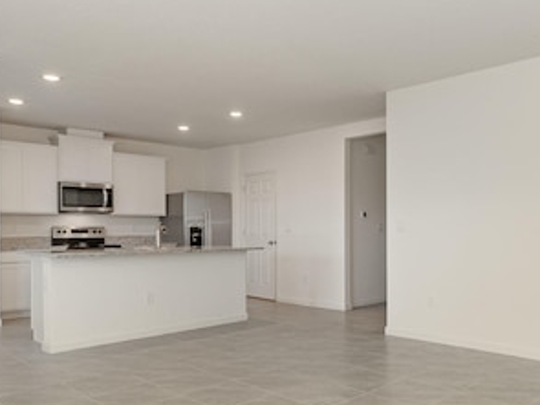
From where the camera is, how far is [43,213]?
8.30 m

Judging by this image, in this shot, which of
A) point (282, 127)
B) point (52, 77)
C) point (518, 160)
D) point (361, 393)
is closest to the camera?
point (361, 393)

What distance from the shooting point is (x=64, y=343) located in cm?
558

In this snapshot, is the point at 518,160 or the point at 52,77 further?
the point at 52,77

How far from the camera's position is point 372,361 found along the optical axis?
15.4 ft

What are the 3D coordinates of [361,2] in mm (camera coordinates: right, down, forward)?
(643, -1350, 3647)

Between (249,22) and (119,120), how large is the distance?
14.0ft

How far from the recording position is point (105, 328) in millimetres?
5888

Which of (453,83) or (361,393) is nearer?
(361,393)

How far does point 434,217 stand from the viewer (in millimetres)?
5499

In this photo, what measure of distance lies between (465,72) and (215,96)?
282 cm

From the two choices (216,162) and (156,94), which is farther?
(216,162)

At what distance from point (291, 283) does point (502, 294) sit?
4296 mm

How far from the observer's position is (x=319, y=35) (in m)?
4.29

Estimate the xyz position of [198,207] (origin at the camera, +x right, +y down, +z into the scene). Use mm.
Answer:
(-1165, 119, 9389)

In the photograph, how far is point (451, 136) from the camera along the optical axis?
5.36m

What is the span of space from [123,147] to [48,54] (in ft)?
15.7

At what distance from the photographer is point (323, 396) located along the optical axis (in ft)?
12.3

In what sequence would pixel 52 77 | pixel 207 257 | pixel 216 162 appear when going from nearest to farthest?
pixel 52 77 < pixel 207 257 < pixel 216 162

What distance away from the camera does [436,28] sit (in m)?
4.06

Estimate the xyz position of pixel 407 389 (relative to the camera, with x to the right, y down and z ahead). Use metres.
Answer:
(1.05, 1.42, 3.84)

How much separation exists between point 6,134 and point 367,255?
5.67 metres

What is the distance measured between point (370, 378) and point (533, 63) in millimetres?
3188
